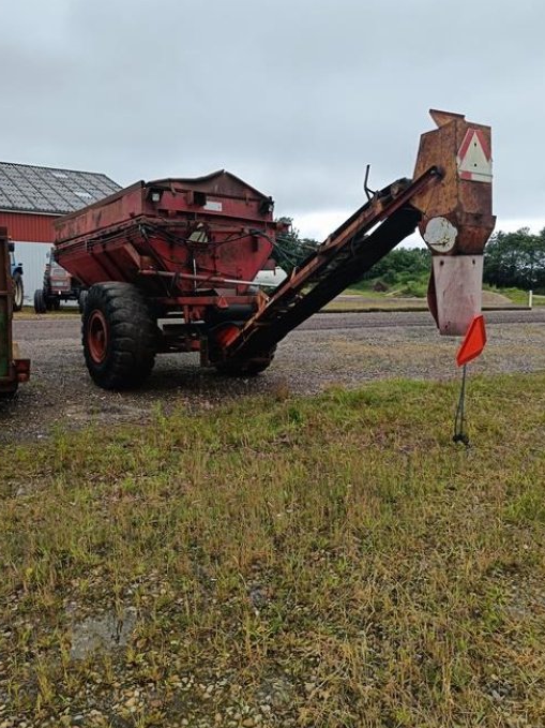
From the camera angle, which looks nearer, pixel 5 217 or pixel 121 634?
pixel 121 634

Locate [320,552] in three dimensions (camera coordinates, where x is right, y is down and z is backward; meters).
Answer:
(0.24, 0.93, -2.97)

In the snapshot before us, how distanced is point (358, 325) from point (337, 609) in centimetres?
1459

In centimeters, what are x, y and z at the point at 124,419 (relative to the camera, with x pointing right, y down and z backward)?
(-143, 54, -577)

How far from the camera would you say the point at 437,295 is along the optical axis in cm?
468

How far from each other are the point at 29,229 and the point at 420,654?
2719 cm

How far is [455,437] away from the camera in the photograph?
4.87 meters

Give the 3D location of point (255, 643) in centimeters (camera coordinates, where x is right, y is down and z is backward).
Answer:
(-7, 105, -227)

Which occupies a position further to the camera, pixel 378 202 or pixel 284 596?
pixel 378 202

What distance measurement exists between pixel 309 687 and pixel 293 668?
110 millimetres

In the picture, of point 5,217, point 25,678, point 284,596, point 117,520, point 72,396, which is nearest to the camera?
point 25,678

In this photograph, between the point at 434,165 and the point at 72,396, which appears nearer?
the point at 434,165

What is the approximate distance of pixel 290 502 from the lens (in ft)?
11.7

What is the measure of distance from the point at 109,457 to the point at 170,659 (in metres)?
2.42

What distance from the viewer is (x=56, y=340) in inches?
477

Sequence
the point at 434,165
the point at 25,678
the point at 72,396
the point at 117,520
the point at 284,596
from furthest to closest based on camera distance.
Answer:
the point at 72,396
the point at 434,165
the point at 117,520
the point at 284,596
the point at 25,678

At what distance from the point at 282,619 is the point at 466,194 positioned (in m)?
3.36

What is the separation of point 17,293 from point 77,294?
5.56 metres

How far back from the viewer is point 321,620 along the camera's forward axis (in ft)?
7.99

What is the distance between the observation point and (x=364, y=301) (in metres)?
29.5

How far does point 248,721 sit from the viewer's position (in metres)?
1.93

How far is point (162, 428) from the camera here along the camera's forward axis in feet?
17.3

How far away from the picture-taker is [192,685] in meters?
2.07
